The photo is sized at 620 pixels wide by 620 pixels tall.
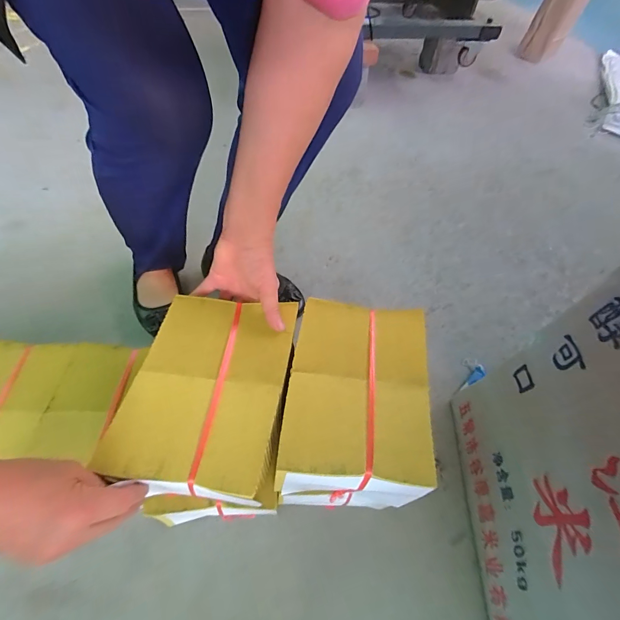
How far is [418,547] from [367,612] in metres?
0.112

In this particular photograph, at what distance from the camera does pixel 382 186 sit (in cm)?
96.7

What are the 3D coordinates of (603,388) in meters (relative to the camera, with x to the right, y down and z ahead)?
(0.297, 0.079, 0.325)

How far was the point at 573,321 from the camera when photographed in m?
0.368

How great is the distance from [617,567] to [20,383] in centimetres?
71.9

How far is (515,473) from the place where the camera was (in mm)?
420

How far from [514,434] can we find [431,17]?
4.956 ft

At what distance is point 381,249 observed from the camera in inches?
32.43

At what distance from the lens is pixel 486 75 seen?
1375 millimetres

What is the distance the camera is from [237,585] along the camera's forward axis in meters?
0.442

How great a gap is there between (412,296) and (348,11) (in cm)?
57.3

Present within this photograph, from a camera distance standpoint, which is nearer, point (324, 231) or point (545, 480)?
point (545, 480)

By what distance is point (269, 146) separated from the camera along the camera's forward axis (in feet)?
1.046

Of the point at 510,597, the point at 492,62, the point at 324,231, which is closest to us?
the point at 510,597

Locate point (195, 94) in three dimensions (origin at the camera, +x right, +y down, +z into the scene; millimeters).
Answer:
(-114, -215, 320)

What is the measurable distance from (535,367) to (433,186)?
0.700m

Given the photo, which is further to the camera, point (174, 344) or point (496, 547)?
point (496, 547)

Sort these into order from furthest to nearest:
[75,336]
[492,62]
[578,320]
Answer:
[492,62] > [75,336] > [578,320]

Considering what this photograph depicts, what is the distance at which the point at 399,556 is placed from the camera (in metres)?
0.480

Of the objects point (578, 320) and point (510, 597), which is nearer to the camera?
point (578, 320)

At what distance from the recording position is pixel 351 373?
37.7 cm

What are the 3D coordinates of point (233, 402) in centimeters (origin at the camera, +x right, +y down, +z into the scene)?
(-8.3, 10.1, 34.8)

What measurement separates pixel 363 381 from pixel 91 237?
0.777 metres
